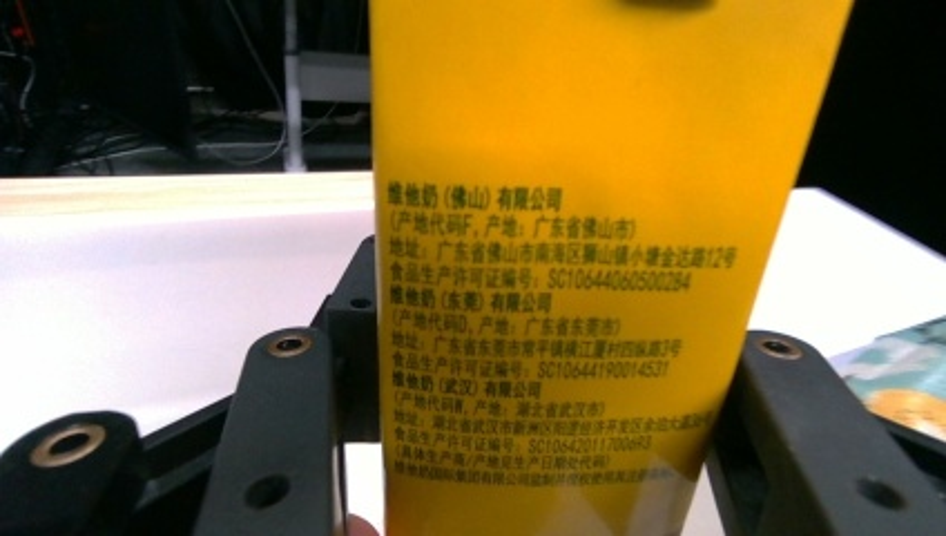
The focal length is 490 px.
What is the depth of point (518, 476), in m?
0.072
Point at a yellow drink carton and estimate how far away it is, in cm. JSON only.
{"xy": [592, 244], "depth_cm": 5.8}
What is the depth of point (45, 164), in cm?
124.3
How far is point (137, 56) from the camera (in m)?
1.256
